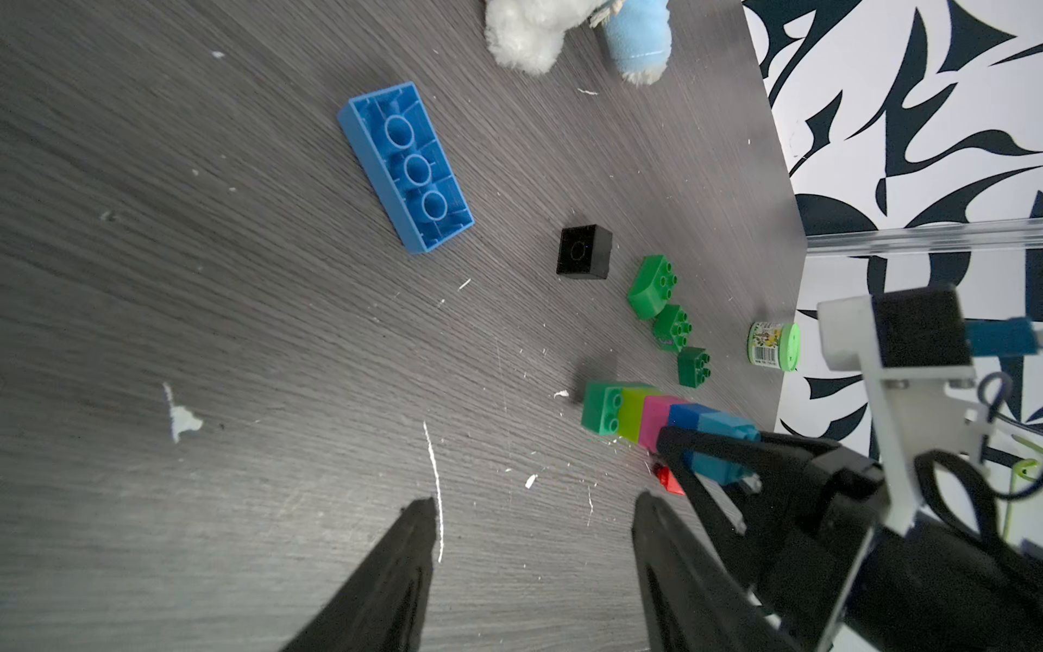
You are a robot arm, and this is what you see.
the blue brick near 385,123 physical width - 4 cm
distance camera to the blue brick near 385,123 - 16 cm
